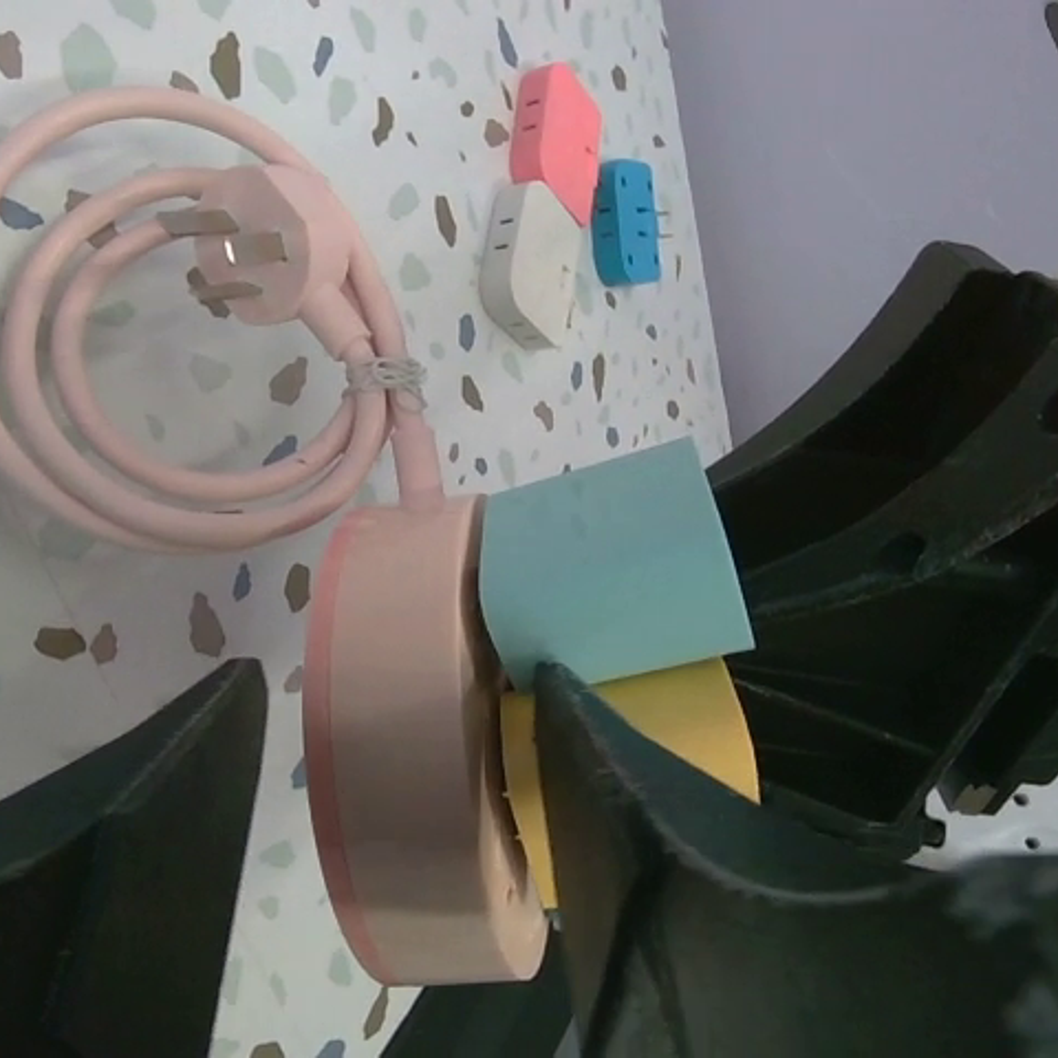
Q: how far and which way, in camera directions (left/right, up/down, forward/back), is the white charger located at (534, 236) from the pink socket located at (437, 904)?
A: Right: 0.041 metres, up: 0.194 metres, forward: 0.226 metres.
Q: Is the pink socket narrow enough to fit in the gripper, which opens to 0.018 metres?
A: No.
